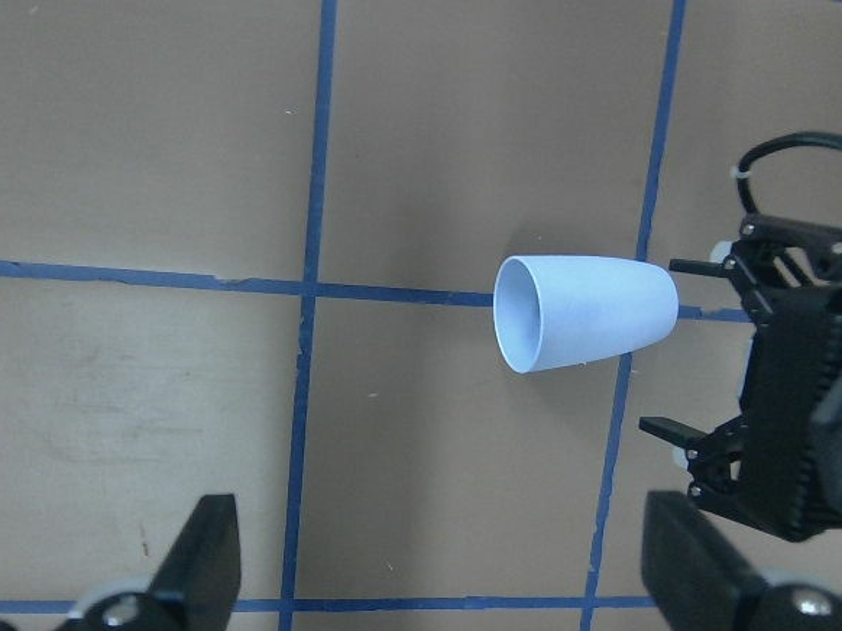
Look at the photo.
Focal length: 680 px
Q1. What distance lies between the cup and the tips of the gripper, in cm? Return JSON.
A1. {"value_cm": 27.8}

